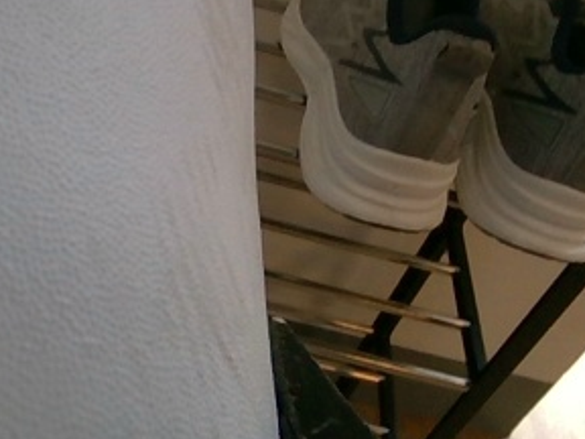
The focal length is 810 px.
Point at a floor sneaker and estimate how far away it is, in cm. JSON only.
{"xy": [386, 43], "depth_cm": 36.7}
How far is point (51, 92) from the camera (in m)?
0.065
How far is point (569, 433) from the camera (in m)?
0.916
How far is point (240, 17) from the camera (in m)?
0.089
